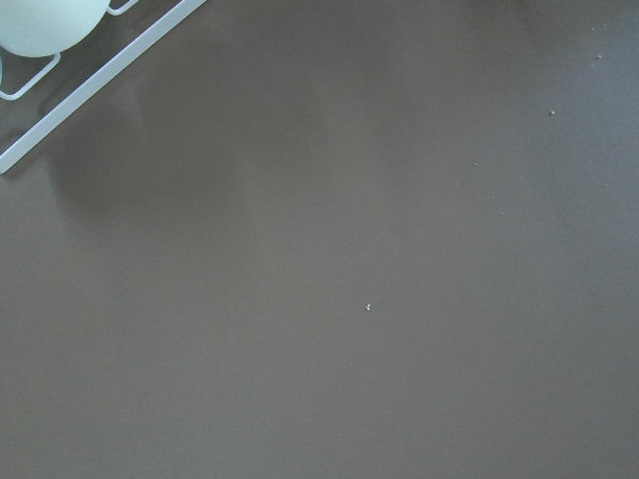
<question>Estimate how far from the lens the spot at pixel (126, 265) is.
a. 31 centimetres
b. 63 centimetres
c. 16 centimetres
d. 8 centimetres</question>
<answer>a</answer>
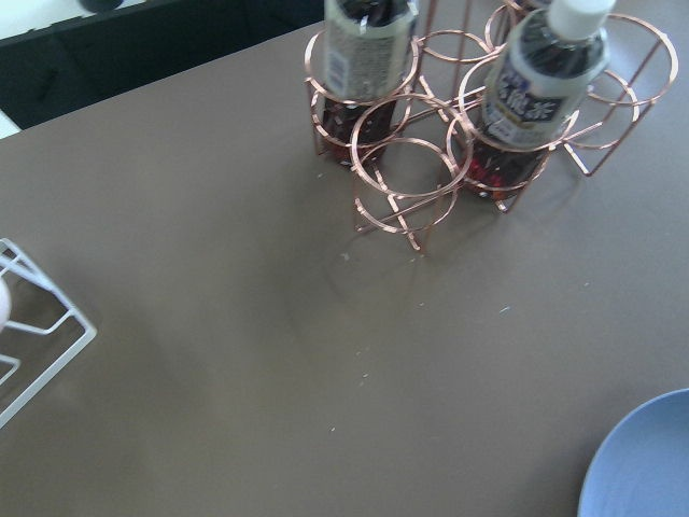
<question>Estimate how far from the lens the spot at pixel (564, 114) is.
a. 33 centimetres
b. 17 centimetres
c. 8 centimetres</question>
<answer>a</answer>
